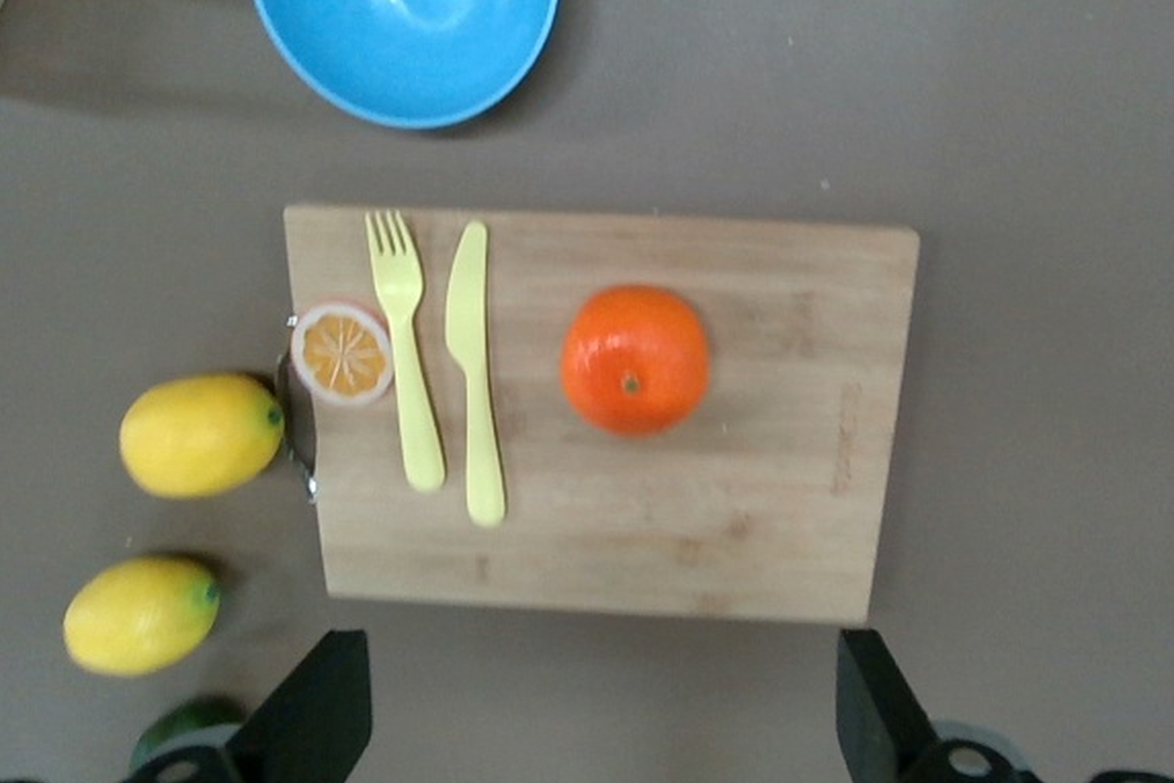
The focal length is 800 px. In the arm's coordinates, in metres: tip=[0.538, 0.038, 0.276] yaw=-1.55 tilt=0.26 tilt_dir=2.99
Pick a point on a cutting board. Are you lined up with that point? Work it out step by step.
Cutting board: pixel (742, 513)
Where the gripper would land: (655, 313)
Offset right in the picture ~ 0.046 m
Offset up in the picture ~ -0.132 m
Picture right, in the arm's axes = (cos(yaw), sin(yaw)) = (cos(-1.55), sin(-1.55)) = (0.021, -1.000)
Picture up, in the arm's axes = (-sin(yaw), cos(yaw)) = (1.000, 0.021)
Move = offset right * picture right + offset up * picture up = 0.046 * (0.021, -1.000) + (-0.132) * (1.000, 0.021) = (-0.131, -0.049) m
Goal = tip + move = (0.538, 0.038) + (-0.131, -0.049) = (0.407, -0.011) m
Length of the move = sqrt((-0.131)**2 + (-0.049)**2) = 0.140 m
Lined up (within 0.02 m)? 0.140 >= 0.02, so no
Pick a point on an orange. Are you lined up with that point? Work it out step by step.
Orange: pixel (634, 369)
Where the gripper would land: (655, 313)
Offset right in the picture ~ -0.009 m
Offset up in the picture ~ -0.022 m
Picture right, in the arm's axes = (cos(yaw), sin(yaw)) = (cos(-1.55), sin(-1.55)) = (0.021, -1.000)
Picture up, in the arm's axes = (-sin(yaw), cos(yaw)) = (1.000, 0.021)
Move = offset right * picture right + offset up * picture up = -0.009 * (0.021, -1.000) + (-0.022) * (1.000, 0.021) = (-0.022, 0.009) m
Goal = tip + move = (0.538, 0.038) + (-0.022, 0.009) = (0.516, 0.047) m
Length of the move = sqrt((-0.022)**2 + 0.009**2) = 0.024 m
Lined up (within 0.02 m)? 0.024 >= 0.02, so no
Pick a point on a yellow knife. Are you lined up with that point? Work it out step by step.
Yellow knife: pixel (466, 306)
Where the gripper would land: (655, 313)
Offset right in the picture ~ -0.101 m
Offset up in the picture ~ -0.007 m
Picture right, in the arm's axes = (cos(yaw), sin(yaw)) = (cos(-1.55), sin(-1.55)) = (0.021, -1.000)
Picture up, in the arm's axes = (-sin(yaw), cos(yaw)) = (1.000, 0.021)
Move = offset right * picture right + offset up * picture up = -0.101 * (0.021, -1.000) + (-0.007) * (1.000, 0.021) = (-0.009, 0.101) m
Goal = tip + move = (0.538, 0.038) + (-0.009, 0.101) = (0.529, 0.139) m
Length of the move = sqrt((-0.009)**2 + 0.101**2) = 0.101 m
Lined up (within 0.02 m)? 0.101 >= 0.02, so no
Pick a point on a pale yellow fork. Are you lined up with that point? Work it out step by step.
Pale yellow fork: pixel (396, 267)
Where the gripper would land: (655, 313)
Offset right in the picture ~ -0.135 m
Offset up in the picture ~ 0.016 m
Picture right, in the arm's axes = (cos(yaw), sin(yaw)) = (cos(-1.55), sin(-1.55)) = (0.021, -1.000)
Picture up, in the arm's axes = (-sin(yaw), cos(yaw)) = (1.000, 0.021)
Move = offset right * picture right + offset up * picture up = -0.135 * (0.021, -1.000) + 0.016 * (1.000, 0.021) = (0.013, 0.135) m
Goal = tip + move = (0.538, 0.038) + (0.013, 0.135) = (0.551, 0.173) m
Length of the move = sqrt(0.013**2 + 0.135**2) = 0.136 m
Lined up (within 0.02 m)? 0.136 >= 0.02, so no
